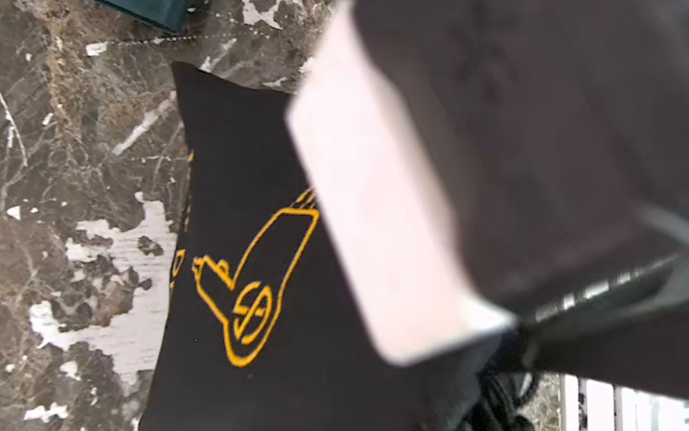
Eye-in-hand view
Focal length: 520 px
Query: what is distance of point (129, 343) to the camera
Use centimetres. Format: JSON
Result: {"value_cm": 33.8}
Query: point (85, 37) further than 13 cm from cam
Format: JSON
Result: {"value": true}
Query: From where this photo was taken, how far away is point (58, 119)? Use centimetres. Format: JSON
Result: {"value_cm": 32.7}
